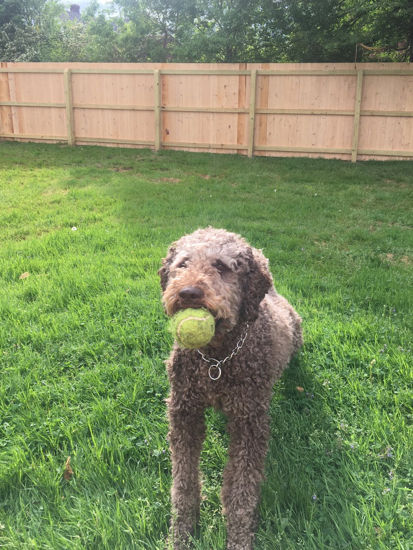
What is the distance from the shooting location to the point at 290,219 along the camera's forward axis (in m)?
6.28

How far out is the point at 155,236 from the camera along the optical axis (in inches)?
209

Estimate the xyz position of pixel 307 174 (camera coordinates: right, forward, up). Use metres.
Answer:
(2.43, 9.21, 2.43)

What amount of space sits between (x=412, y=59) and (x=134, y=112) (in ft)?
30.5

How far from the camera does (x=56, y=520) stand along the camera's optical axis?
1764mm

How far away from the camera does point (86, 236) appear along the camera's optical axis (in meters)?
5.23

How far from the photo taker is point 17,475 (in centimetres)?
196

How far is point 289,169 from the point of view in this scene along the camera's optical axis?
9648 millimetres

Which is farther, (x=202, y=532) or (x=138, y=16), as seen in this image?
(x=138, y=16)

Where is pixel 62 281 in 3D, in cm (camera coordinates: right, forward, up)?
(-148, 393, -7)

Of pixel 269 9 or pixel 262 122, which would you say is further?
pixel 269 9

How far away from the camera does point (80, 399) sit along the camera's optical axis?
8.23 feet

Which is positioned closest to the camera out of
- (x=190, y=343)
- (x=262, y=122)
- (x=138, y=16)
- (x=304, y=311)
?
(x=190, y=343)

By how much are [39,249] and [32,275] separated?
76 centimetres

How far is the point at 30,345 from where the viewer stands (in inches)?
118

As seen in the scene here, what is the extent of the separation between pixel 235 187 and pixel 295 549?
7208 millimetres

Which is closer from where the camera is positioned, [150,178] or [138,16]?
[150,178]

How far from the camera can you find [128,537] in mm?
1676

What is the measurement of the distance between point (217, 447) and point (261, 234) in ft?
12.0

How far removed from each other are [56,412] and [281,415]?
1.41m

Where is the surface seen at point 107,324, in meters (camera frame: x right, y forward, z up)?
(-0.85, 3.26, -0.42)

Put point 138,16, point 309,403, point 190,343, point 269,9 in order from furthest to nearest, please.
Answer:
point 138,16 > point 269,9 > point 309,403 > point 190,343

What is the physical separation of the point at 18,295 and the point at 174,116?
9.25 meters
